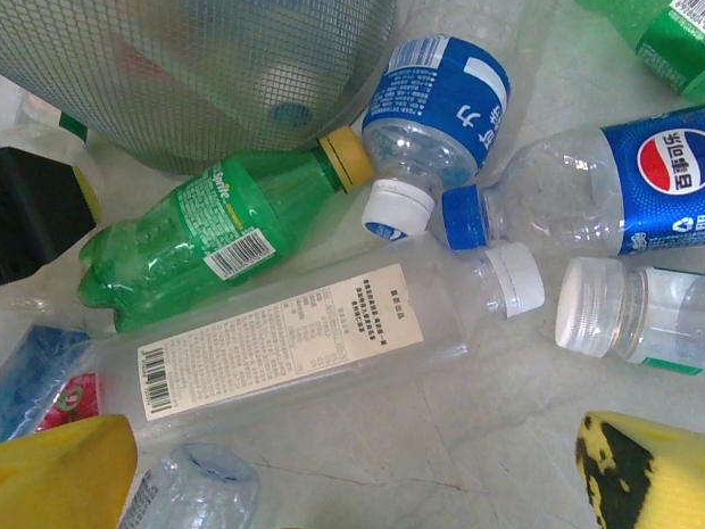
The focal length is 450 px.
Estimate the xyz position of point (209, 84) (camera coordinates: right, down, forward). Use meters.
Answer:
(-0.061, -0.077, 0.190)

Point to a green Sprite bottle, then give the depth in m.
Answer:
[206,239], 0.211 m

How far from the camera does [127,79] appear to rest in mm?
176

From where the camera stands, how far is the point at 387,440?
8.73 inches

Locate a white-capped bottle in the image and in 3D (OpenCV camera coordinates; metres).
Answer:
(636, 314), at (0.110, 0.019, 0.172)

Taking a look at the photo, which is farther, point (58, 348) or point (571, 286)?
point (58, 348)

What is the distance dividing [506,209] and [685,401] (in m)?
0.115

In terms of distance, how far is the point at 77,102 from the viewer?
19.6 centimetres

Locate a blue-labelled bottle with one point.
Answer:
[438, 98]

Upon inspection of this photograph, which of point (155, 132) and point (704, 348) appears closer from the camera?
point (704, 348)

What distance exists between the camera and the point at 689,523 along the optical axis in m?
0.064

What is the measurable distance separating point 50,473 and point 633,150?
20.5 centimetres

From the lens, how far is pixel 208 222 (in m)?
0.209

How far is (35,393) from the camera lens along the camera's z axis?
216 mm

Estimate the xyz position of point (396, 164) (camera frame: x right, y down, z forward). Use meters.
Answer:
(0.021, -0.047, 0.212)

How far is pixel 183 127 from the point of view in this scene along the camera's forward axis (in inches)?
8.50

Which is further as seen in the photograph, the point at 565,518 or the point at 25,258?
the point at 25,258

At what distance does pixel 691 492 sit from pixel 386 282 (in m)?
0.126

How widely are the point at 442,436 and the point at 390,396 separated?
0.031 metres

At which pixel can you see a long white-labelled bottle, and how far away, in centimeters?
[284, 341], 18.7 centimeters

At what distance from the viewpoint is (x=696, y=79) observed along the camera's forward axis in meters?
0.208

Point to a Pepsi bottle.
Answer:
(603, 187)
